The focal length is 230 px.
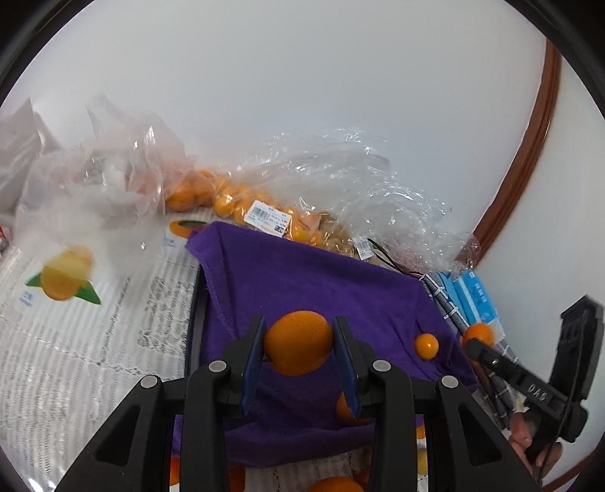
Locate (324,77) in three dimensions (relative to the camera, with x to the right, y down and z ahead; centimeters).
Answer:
(4.3, -30.2, 28.9)

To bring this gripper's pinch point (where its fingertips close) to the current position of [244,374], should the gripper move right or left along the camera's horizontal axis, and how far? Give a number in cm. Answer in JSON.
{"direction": "left", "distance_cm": 1.9}

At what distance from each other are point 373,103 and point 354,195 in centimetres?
18.2

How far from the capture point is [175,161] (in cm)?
22.5

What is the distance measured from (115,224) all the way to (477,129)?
0.729m

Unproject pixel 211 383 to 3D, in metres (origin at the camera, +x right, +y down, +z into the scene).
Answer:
(-0.029, 0.040, 0.066)

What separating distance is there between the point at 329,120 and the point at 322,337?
14.31 inches

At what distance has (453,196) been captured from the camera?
48.5cm

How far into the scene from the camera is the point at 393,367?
0.075 meters

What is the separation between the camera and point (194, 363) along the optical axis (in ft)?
0.429

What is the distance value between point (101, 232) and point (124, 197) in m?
0.065

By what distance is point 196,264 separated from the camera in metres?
0.223

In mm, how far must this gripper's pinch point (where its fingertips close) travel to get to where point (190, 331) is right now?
70

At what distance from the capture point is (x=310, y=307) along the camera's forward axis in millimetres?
242

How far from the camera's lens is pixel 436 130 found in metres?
0.372

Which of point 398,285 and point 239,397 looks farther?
point 398,285

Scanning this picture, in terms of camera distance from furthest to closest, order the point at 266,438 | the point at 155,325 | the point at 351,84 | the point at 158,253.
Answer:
the point at 351,84 → the point at 158,253 → the point at 155,325 → the point at 266,438

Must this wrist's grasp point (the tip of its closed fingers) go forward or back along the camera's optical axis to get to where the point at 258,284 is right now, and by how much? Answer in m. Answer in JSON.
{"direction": "forward", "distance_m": 0.104}

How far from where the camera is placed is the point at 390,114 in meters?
0.344

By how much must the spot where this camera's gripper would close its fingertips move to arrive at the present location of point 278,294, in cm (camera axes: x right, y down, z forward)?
(-2.1, -0.2, 10.6)

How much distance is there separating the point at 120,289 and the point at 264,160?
0.279 m

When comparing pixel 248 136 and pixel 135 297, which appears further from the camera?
pixel 248 136

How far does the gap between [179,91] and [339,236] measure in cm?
35.1

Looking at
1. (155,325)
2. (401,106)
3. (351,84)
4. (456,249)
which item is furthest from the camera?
(456,249)

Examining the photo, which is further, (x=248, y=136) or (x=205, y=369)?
(x=248, y=136)

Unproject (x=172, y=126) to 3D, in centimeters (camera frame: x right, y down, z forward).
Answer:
(-20.2, -21.9, 28.6)

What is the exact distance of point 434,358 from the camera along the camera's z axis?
0.255m
